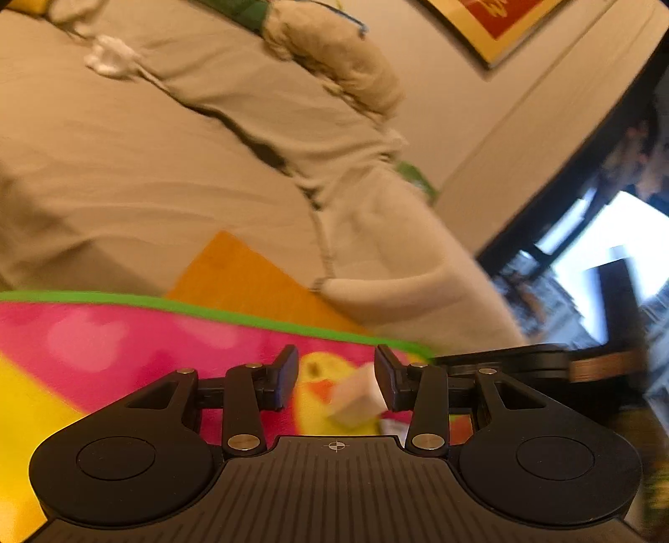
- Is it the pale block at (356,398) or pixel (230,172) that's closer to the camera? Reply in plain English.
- Out of the pale block at (356,398) and pixel (230,172), closest to the camera is the pale block at (356,398).
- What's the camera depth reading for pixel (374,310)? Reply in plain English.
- Along the camera's viewing axis, pixel (374,310) is 0.337 meters out.
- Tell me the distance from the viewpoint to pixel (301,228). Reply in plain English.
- Measured from the camera, pixel (301,228) is 0.625 meters away.
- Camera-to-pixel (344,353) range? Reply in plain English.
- In this image, the depth of pixel (344,353) is roughly 0.275 meters.
